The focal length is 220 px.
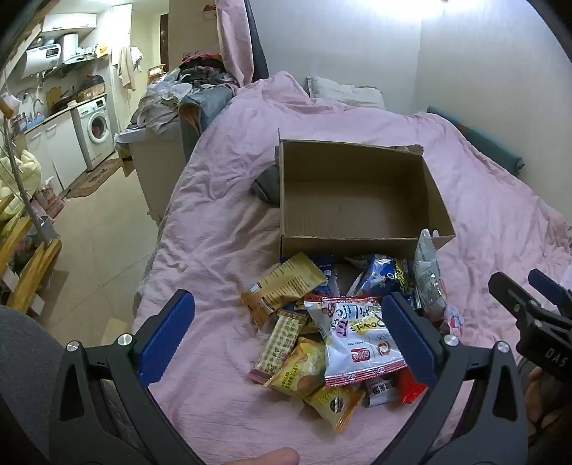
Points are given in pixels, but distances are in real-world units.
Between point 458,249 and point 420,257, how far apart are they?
0.23 m

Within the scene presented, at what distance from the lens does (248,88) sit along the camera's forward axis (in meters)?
0.81

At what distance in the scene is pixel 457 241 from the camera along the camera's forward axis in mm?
389

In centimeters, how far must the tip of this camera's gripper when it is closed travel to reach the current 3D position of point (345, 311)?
11.4

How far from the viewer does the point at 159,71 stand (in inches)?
93.26

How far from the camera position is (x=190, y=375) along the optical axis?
0.624ft

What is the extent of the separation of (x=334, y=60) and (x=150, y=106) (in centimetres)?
140.5

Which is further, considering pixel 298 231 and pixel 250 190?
pixel 250 190

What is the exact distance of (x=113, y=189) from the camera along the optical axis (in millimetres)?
1377

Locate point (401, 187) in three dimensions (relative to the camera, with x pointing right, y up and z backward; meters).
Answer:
(0.256, 0.095, -0.443)

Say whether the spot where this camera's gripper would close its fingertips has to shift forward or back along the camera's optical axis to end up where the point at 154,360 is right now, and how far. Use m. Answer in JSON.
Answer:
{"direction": "back", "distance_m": 0.069}

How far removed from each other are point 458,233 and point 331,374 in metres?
0.46

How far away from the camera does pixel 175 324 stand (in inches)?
3.24

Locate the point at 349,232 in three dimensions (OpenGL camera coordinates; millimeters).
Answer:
(110, -4, -383)

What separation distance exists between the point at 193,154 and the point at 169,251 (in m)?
0.27

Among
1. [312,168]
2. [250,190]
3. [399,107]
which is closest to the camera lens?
[312,168]

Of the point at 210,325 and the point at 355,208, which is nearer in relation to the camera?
the point at 210,325

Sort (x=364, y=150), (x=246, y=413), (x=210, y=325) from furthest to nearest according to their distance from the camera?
1. (x=364, y=150)
2. (x=210, y=325)
3. (x=246, y=413)

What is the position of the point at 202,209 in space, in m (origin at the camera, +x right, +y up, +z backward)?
(-0.172, 0.041, -0.425)

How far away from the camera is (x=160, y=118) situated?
0.67 meters

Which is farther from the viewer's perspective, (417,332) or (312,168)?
(312,168)

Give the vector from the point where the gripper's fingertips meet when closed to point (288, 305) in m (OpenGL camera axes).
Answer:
(0.001, -0.060, -0.135)

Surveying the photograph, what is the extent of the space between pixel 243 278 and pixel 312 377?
17.3 cm

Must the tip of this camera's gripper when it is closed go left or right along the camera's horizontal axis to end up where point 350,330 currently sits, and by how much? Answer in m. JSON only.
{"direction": "right", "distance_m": 0.063}

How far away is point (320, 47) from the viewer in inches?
49.19

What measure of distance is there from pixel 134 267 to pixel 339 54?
198.1 centimetres

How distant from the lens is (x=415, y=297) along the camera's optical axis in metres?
0.25
